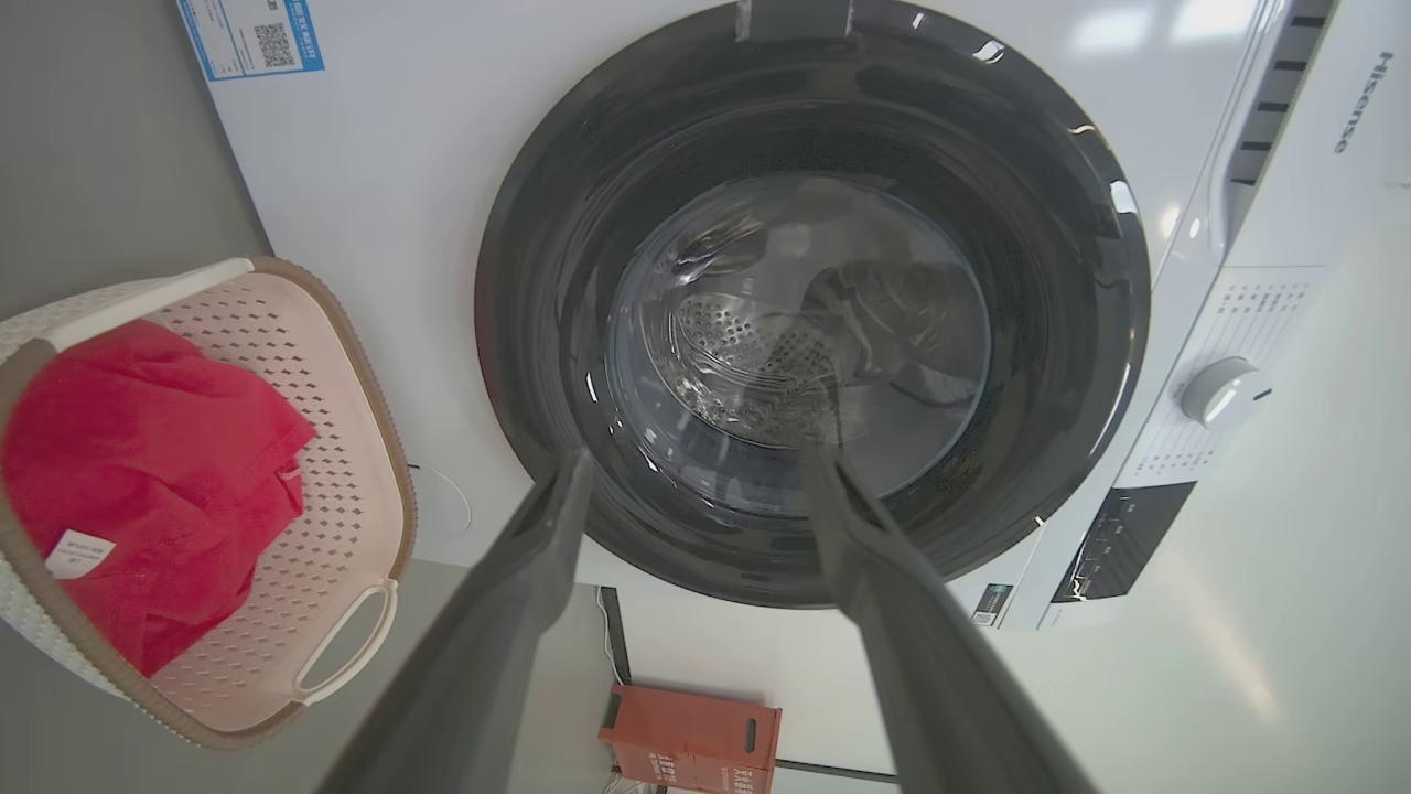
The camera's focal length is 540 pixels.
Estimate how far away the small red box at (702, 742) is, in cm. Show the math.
Physical size ≈ 40.5 cm
Edges: (612, 726), (775, 755)
Size in the image = sqrt((775 - 612)^2 + (755 - 726)^2) = 166 px
Distance from the camera = focal length * physical size / size in the image = 540 * 40.5 / 166 = 131.7 cm
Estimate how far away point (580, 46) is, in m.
0.35
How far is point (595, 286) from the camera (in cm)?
42.4
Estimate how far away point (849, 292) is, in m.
0.43
